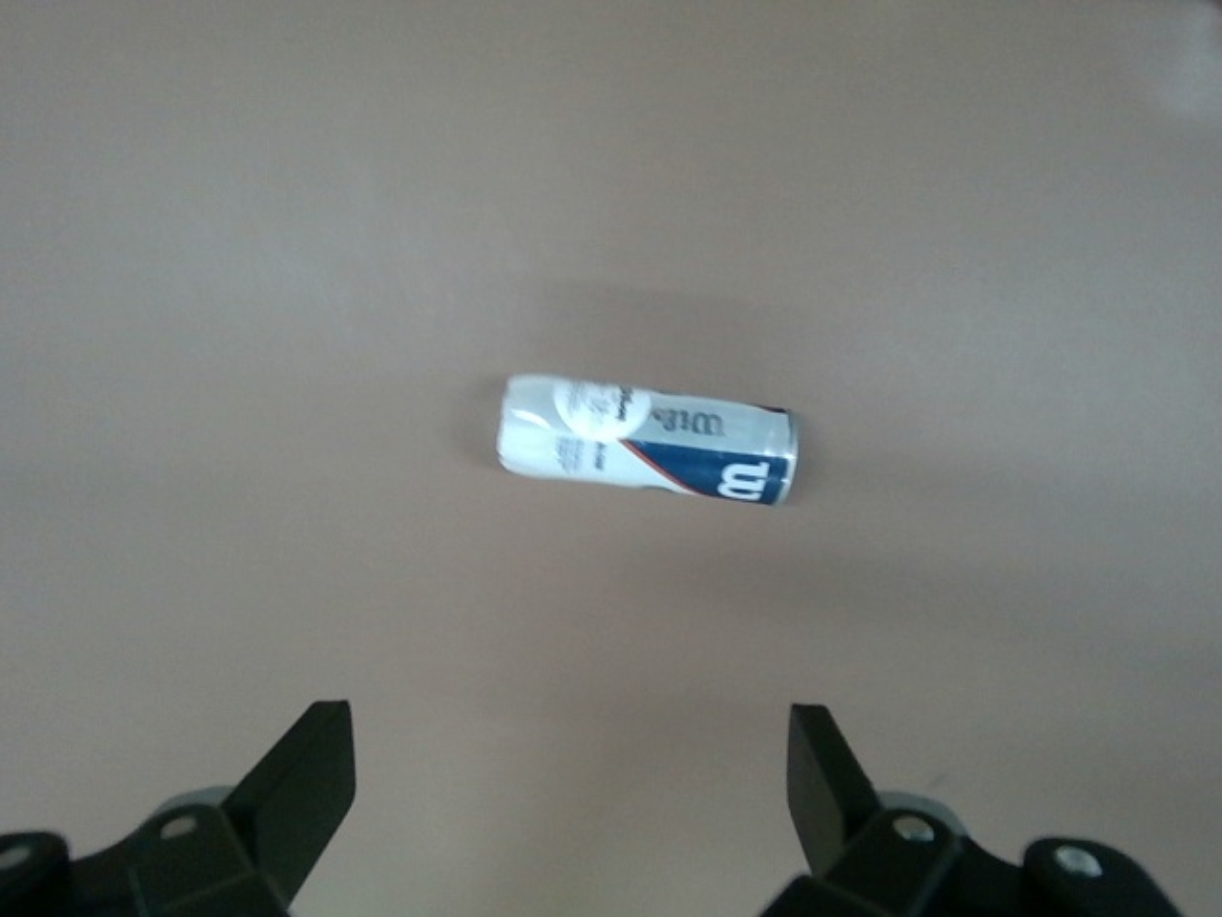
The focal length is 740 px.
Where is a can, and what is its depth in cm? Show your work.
Pixel: (566, 428)
Edge pixels: (500, 421), (798, 456)
Size in the image = √((798 - 500)² + (456 - 421)²) = 300 px
Actual size ≈ 21.4 cm
Depth = focal length × actual size / size in the image = 740 × 21.4 / 300 = 52.8 cm
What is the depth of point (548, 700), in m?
0.630
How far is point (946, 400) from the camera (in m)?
0.602
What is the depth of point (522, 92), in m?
0.554
